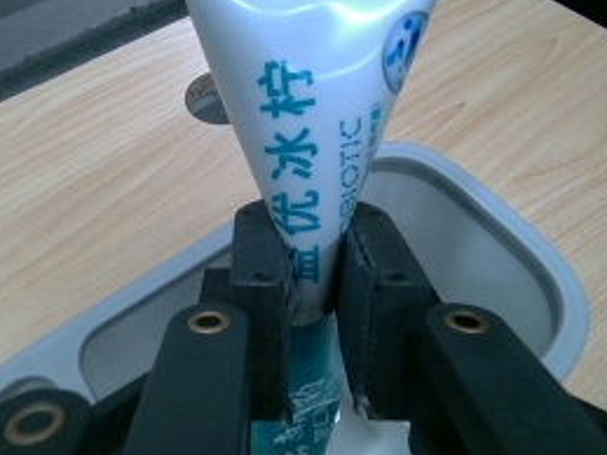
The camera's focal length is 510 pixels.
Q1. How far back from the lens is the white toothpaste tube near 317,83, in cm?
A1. 7.2cm

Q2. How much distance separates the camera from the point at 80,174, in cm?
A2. 27.8cm

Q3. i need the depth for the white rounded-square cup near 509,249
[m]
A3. 0.140m

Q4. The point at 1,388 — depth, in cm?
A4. 10.8cm

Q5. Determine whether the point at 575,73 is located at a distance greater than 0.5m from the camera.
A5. no

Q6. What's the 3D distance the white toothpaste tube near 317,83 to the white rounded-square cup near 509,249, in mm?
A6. 89mm

